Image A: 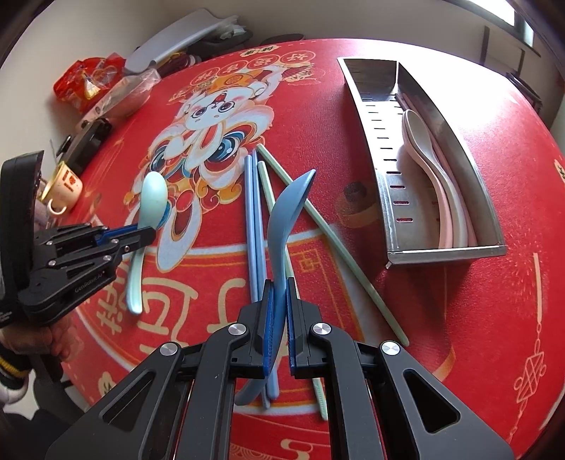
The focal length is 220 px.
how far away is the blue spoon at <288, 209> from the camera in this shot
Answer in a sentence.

Measured from the camera, the blue spoon at <288, 209> is 11.2 cm away.

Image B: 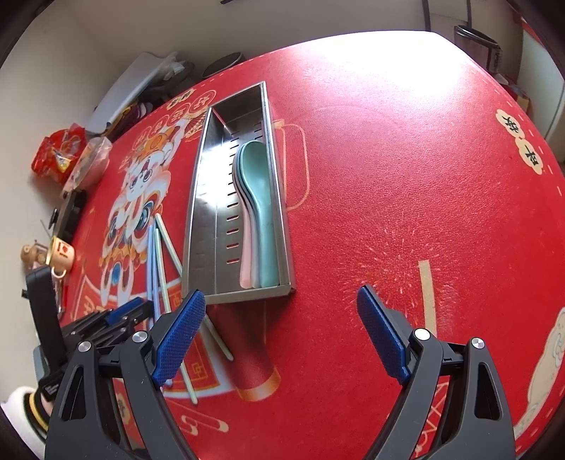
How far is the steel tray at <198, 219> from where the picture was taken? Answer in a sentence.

The photo places the steel tray at <198, 219> at a depth of 20.6 cm.

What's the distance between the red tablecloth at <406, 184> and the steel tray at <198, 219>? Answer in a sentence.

From the red tablecloth at <406, 184> to the steel tray at <198, 219> it is 20.2 cm.

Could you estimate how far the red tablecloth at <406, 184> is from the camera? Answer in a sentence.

Measured from the camera, the red tablecloth at <406, 184> is 17.2 cm away.

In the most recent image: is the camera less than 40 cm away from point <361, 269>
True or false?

true

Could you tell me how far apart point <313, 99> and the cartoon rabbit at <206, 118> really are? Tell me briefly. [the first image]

Straight-line distance, point <313, 99> to the cartoon rabbit at <206, 118>: 16.1 cm.

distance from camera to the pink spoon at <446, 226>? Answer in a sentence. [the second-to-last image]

The pink spoon at <446, 226> lies at roughly 12.4 cm from the camera.

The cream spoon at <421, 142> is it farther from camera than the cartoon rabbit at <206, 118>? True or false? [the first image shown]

false

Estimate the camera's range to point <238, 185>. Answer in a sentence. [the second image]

The depth of point <238, 185> is 20.6 cm.

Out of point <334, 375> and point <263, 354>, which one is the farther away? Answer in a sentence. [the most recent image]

Of point <334, 375> and point <263, 354>, the one sitting further away is point <263, 354>.

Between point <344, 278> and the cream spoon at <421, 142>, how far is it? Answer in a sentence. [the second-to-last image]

As the crow flies, the cream spoon at <421, 142> to point <344, 278> is 14.1 cm.

